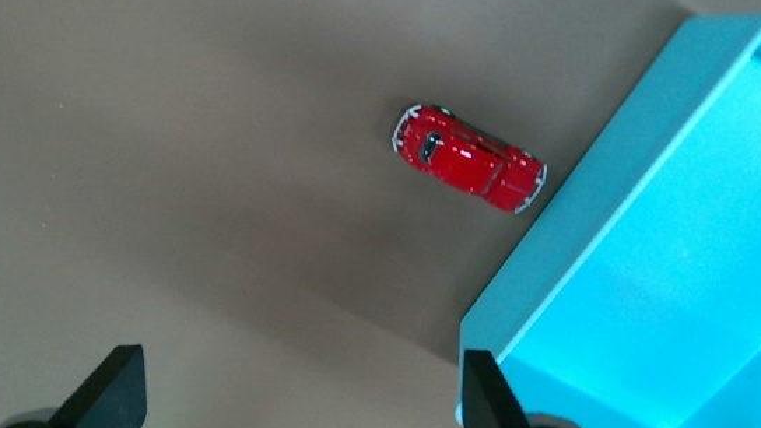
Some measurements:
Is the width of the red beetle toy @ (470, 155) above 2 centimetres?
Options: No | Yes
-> Yes
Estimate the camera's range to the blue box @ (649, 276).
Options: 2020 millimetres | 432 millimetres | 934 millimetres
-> 432 millimetres
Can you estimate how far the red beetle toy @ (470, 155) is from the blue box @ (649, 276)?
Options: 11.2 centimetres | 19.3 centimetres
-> 19.3 centimetres
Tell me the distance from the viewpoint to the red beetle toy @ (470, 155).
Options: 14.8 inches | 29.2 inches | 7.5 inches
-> 14.8 inches
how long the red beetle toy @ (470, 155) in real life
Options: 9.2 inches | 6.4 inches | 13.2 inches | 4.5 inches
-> 4.5 inches
